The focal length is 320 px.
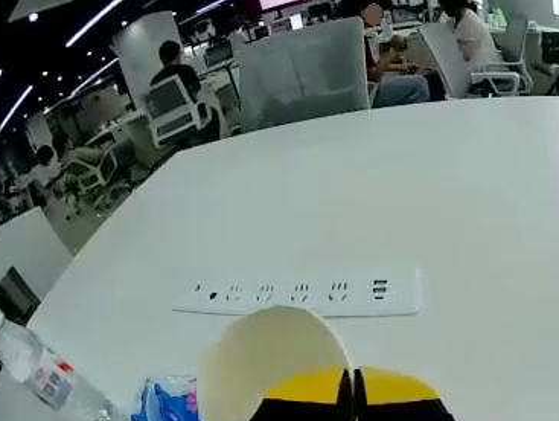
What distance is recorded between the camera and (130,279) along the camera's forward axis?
0.491m

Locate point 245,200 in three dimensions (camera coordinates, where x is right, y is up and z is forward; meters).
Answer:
(-0.060, 0.018, 0.574)

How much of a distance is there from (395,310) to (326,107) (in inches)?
29.90

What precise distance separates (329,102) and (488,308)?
0.792 meters

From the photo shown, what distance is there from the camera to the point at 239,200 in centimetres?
58.2

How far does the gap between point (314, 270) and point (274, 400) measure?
279 mm

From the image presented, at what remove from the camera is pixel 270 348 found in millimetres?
144

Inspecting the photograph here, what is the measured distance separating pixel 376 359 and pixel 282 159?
501mm

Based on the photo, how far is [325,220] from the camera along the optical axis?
1.451 feet

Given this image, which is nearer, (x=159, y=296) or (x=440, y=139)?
(x=159, y=296)

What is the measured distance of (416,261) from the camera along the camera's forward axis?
32.0 cm

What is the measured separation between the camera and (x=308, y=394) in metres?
0.093

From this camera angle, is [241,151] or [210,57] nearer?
[241,151]

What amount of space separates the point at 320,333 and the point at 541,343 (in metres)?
0.207

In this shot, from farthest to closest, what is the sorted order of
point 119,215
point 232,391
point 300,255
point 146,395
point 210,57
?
point 210,57
point 119,215
point 300,255
point 146,395
point 232,391

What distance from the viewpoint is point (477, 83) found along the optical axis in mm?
1554

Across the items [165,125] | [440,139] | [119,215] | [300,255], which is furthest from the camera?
[165,125]

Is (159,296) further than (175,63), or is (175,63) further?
(175,63)

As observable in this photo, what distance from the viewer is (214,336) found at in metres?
0.332

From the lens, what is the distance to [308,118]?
37.72 inches

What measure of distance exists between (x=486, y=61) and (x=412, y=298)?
7.283 ft

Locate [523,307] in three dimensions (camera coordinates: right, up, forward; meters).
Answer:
(0.217, -0.088, 0.220)

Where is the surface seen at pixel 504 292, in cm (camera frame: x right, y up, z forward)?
(21.0, -7.7, 24.2)
